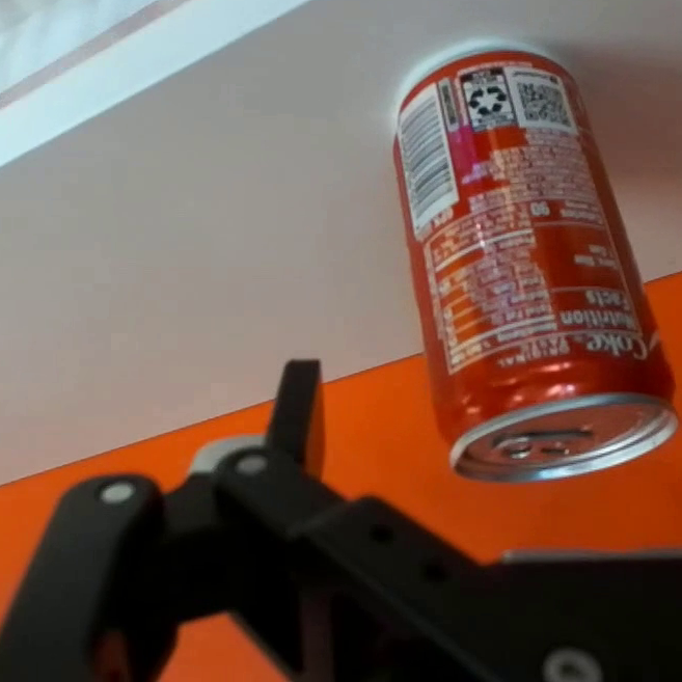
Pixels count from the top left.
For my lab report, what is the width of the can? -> ~52 millimetres.
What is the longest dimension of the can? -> ~113 millimetres.
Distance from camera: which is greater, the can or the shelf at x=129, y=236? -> The shelf.
